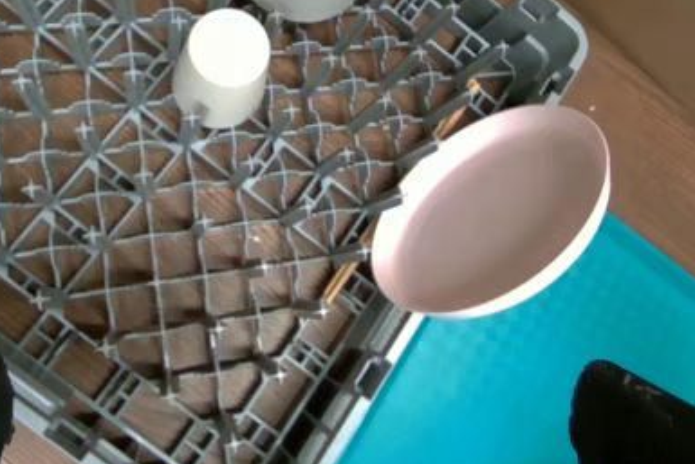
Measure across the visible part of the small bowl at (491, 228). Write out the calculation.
Physical size ≈ 18.0 cm
Edge pixels: (392, 300), (598, 128)
Apparent size = √((598 - 392)² + (300 - 128)²) = 268 px
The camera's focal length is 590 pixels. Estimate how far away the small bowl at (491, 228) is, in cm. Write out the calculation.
Distance from the camera = focal length · physical size / apparent size = 590 · 18.0 / 268 = 39.6 cm
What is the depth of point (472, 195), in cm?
45.0
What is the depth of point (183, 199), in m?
0.497
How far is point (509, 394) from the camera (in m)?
0.527
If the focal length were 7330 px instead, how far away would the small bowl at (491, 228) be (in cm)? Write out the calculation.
Distance from the camera = focal length · physical size / apparent size = 7330 · 18.0 / 268 = 492.3 cm
